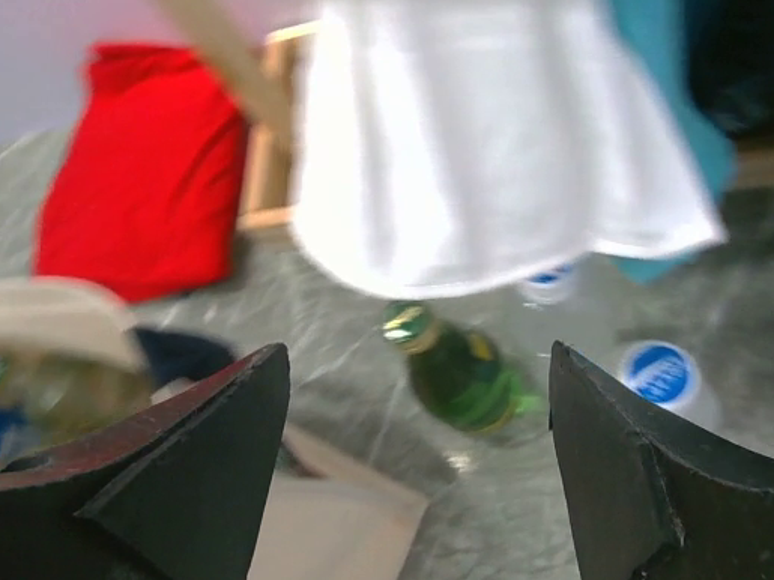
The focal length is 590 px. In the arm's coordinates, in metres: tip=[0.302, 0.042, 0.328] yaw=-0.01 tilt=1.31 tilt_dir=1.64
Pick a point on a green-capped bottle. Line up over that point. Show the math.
Green-capped bottle: at (463, 382)
Where the gripper would land: (557, 483)
Gap right in the picture: about -0.039 m
Gap up in the picture: about 0.049 m
Picture right, in the arm's axes = (cos(yaw), sin(yaw)) = (cos(-0.01), sin(-0.01)) = (1.000, -0.010)
Picture up, in the arm's axes = (-sin(yaw), cos(yaw)) = (0.010, 1.000)
Move = gap right * picture right + gap up * picture up = -0.039 * (1.000, -0.010) + 0.049 * (0.010, 1.000) = (-0.039, 0.049) m
Goal = tip + move = (0.302, 0.042) + (-0.039, 0.049) = (0.263, 0.091) m
Distance to move = sqrt((-0.039)^2 + 0.049^2) = 0.063 m
Lined up to begin with (within 0.02 m)? 0.063 >= 0.02, so no
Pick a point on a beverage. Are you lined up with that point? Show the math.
Beverage: at (657, 370)
Where the gripper would land: (557, 483)
Gap right in the picture: about 0.065 m
Gap up in the picture: about 0.023 m
Picture right, in the arm's axes = (cos(yaw), sin(yaw)) = (cos(-0.01), sin(-0.01)) = (1.000, -0.010)
Picture up, in the arm's axes = (-sin(yaw), cos(yaw)) = (0.010, 1.000)
Move = gap right * picture right + gap up * picture up = 0.065 * (1.000, -0.010) + 0.023 * (0.010, 1.000) = (0.065, 0.022) m
Goal = tip + move = (0.302, 0.042) + (0.065, 0.022) = (0.367, 0.064) m
Distance to move = sqrt(0.065^2 + 0.022^2) = 0.069 m
Lined up (within 0.02 m)? 0.069 >= 0.02, so no
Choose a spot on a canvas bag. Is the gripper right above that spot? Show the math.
Canvas bag: at (487, 138)
Where the gripper would land: (557, 483)
Gap right in the picture: about 0.023 m (measured parallel to the ground, though from here the point appears left of the landing spot)
Gap up in the picture: about 0.052 m
Picture right, in the arm's axes = (cos(yaw), sin(yaw)) = (cos(-0.01), sin(-0.01)) = (1.000, -0.010)
Picture up, in the arm's axes = (-sin(yaw), cos(yaw)) = (0.010, 1.000)
Move = gap right * picture right + gap up * picture up = 0.023 * (1.000, -0.010) + 0.052 * (0.010, 1.000) = (0.024, 0.052) m
Goal = tip + move = (0.302, 0.042) + (0.024, 0.052) = (0.326, 0.094) m
Distance to move = sqrt(0.024^2 + 0.052^2) = 0.057 m
Lined up (within 0.02 m)? 0.057 >= 0.02, so no
